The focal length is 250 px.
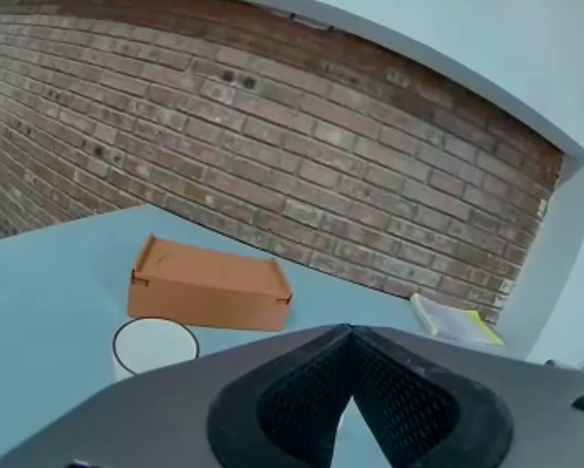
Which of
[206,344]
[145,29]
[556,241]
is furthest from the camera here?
[145,29]

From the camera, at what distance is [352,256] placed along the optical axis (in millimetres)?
711

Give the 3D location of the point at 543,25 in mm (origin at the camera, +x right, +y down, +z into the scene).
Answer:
(677, -584, 334)

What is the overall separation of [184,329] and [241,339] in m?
0.161

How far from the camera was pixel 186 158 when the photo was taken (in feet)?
2.337

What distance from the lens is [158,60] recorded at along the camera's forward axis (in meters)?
0.655

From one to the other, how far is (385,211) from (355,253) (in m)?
0.148

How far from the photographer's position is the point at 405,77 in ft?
1.869

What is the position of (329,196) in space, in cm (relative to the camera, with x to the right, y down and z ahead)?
(10.2, -10.3, 68.1)

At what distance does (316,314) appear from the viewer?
20.29 inches

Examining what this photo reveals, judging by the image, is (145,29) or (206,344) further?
(145,29)

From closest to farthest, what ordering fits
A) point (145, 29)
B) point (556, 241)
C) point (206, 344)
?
point (206, 344), point (556, 241), point (145, 29)

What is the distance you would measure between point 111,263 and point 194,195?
0.347m

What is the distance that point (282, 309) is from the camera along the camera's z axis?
0.416 m

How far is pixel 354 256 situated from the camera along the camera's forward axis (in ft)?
2.331

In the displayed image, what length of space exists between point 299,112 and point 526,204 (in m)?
0.790

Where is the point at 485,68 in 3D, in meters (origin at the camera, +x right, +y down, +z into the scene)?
(0.456, -0.403, 0.415)

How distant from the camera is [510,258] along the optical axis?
2.114 ft

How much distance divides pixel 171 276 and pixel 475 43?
0.800m

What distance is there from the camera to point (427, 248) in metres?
0.676

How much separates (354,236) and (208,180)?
451 millimetres

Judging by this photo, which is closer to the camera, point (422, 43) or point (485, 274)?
point (422, 43)

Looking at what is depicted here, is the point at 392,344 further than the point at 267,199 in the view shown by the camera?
No
